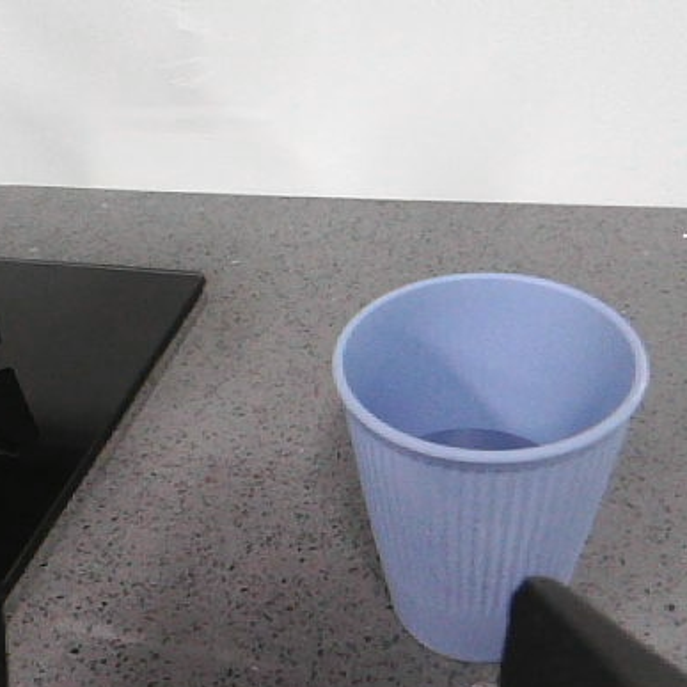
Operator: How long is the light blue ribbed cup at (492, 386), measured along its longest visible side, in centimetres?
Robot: About 11.6 cm.
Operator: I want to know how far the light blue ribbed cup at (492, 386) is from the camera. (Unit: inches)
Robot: About 10.7 in.
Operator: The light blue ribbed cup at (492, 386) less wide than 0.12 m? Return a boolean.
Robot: True
